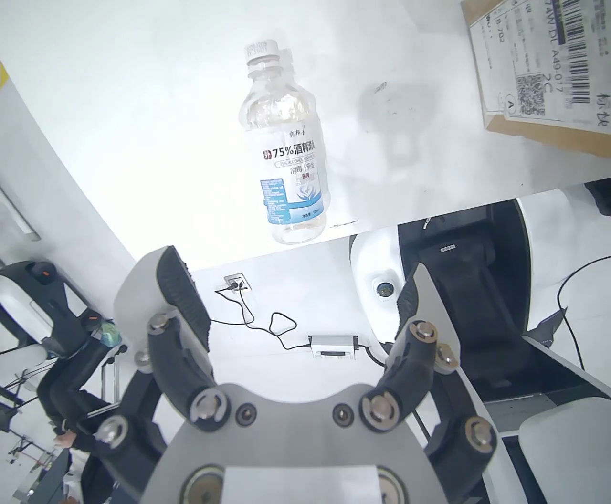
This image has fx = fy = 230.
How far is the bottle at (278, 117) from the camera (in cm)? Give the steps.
True span ~ 17.8 cm
Edges: (257, 42), (312, 238)
Apparent span = sqrt((312 - 257)**2 + (238 - 42)**2) = 204 px
Depth = focal length * true span / apparent span = 230 * 17.8 / 204 = 20.1 cm
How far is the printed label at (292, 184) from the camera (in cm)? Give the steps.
True span ~ 8.9 cm
Edges: (278, 126), (301, 222)
Apparent span = sqrt((301 - 278)**2 + (222 - 126)**2) = 99 px
Depth = focal length * true span / apparent span = 230 * 8.9 / 99 = 20.7 cm
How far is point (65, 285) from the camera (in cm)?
141.2
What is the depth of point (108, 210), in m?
0.338
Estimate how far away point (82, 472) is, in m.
1.206
